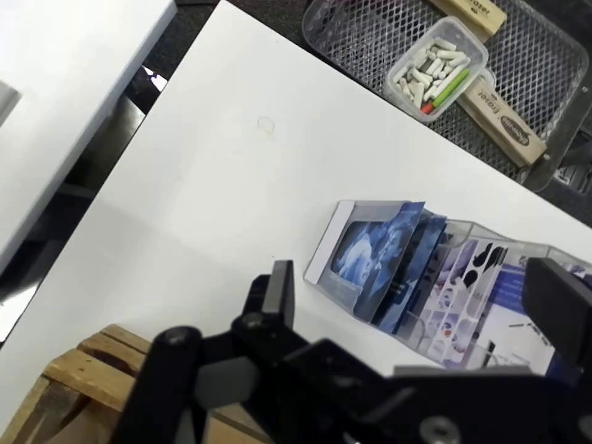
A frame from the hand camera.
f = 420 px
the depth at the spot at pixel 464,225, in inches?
13.5in
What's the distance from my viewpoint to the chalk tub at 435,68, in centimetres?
58.8cm
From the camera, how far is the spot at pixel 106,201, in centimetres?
47.7cm
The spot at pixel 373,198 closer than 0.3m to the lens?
no
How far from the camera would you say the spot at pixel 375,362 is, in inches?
19.5in
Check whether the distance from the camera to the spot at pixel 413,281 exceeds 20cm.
yes
